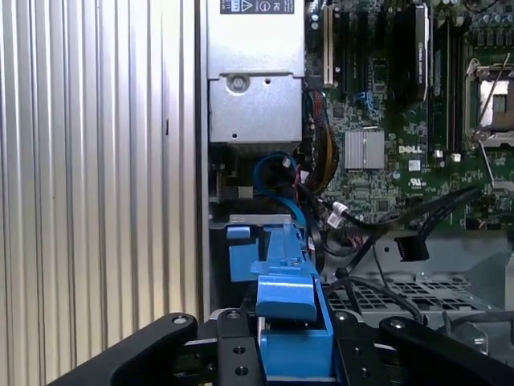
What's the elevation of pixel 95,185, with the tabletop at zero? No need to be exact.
0 millimetres
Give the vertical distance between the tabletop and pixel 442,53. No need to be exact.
35 millimetres
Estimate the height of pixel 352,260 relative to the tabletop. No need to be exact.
22 millimetres
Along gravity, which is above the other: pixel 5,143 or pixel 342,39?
pixel 342,39
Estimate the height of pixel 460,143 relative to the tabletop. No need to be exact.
29 millimetres
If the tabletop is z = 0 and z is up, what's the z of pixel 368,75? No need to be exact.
21 millimetres
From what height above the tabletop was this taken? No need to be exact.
379 millimetres
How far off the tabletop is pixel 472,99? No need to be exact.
20 millimetres
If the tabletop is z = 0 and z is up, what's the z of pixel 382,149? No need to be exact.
28 millimetres
